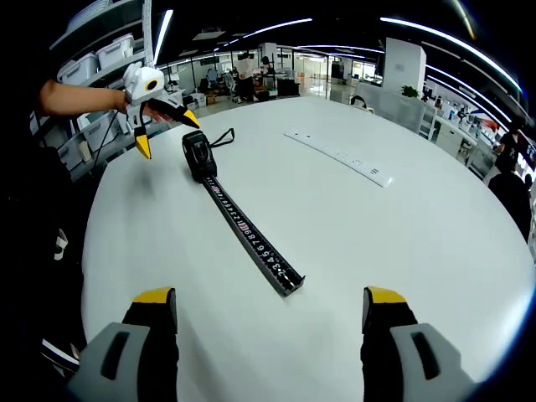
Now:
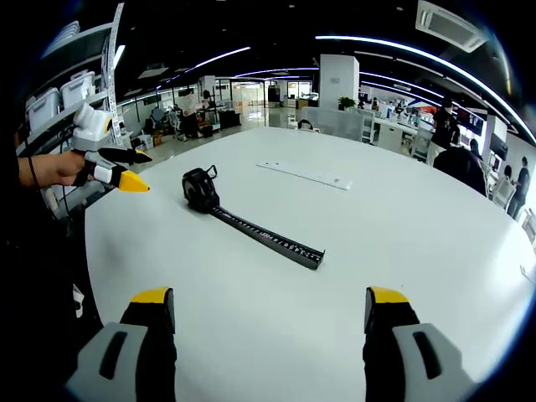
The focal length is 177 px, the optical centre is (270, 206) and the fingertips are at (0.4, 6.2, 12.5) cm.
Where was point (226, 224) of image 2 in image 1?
[212, 200]
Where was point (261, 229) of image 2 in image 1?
[243, 217]
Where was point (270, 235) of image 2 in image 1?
[249, 228]
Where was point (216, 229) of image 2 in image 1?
[199, 204]
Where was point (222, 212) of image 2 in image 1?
[214, 184]
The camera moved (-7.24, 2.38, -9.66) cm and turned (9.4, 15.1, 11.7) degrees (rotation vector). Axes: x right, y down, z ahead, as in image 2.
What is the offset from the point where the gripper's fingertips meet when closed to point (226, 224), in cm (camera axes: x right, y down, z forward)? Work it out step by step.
Same point in image 1: (212, 200)
Lens distortion: small
Corrected for the turn = (212, 200) rotated by (-9.4, -15.1, -11.7) degrees = (156, 249)
Shift in x = 156 − 226 = -70 px
Pixels from centre = 156 − 270 = -114 px
Depth = (focal length × move right − pixels from centre × move ahead) / shift = (177 × (-7.24) − (-114) × (-9.66)) / (-70) = (-1281.48 − 1101.24) / (-70) = -2382.72 / (-70) = 34.0 cm
Right of the camera ≈ -8.7 cm
Down from the camera ≈ 3.6 cm
Offset = (right, down, depth) − fingertips = (-8.7, 3.6, 34.0) − (0.4, 6.2, 12.5) = (-9.1, -2.6, 21.5) cm
Is that point where the fingertips would close? no
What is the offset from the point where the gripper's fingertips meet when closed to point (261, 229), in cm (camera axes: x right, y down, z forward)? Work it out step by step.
Same point in image 1: (243, 217)
Lens distortion: small
Corrected for the turn = (243, 217) rotated by (-9.4, -15.1, -11.7) degrees = (197, 260)
Shift in x = 197 − 261 = -64 px
Pixels from centre = 197 − 270 = -73 px
Depth = (focal length × move right − pixels from centre × move ahead) / shift = (177 × (-7.24) − (-73) × (-9.66)) / (-64) = (-1281.48 − 705.18) / (-64) = -1986.66 / (-64) = 31.0 cm
Right of the camera = (x − centre x) × depth / focal length = (261 − 270) × 31.0 / 177 = -1.6 cm
Down from the camera = (y − centre y) × depth / focal length = (229 − 206) × 31.0 / 177 = 4.0 cm
Offset = (right, down, depth) − fingertips = (-1.6, 4.0, 31.0) − (0.4, 6.2, 12.5) = (-2.0, -2.2, 18.5) cm
Is that point where the fingertips would close? no
